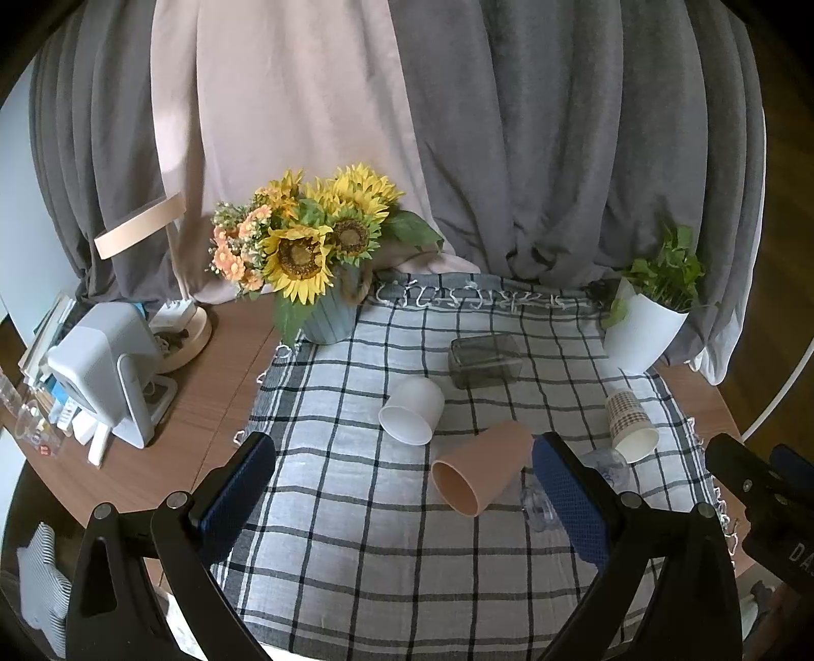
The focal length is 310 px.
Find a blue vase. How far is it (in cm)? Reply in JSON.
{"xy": [331, 322], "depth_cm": 48.8}
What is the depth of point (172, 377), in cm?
46.2
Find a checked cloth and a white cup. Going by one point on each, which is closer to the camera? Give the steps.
Checked cloth: at (351, 559), depth ≈ 27.2 cm
White cup: at (411, 414), depth ≈ 34.7 cm
Depths: 27.2 < 34.7
Answer: checked cloth
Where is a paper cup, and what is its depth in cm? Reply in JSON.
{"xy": [470, 476], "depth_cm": 27.7}
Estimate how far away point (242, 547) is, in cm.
26.7
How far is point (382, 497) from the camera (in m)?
0.329
